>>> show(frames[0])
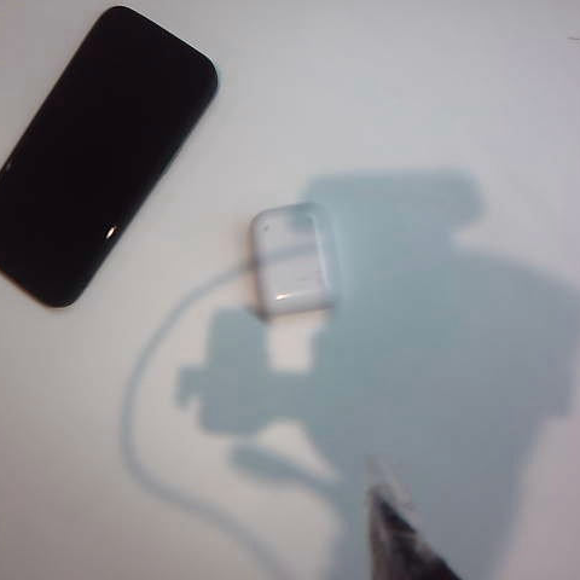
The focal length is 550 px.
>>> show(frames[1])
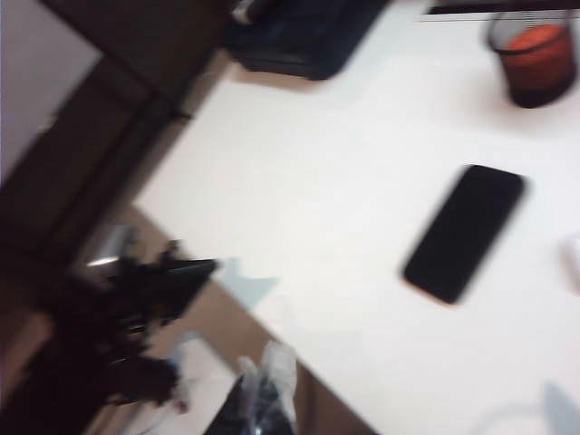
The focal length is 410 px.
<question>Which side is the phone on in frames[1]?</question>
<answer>Right.</answer>
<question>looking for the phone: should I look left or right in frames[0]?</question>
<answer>Left.</answer>
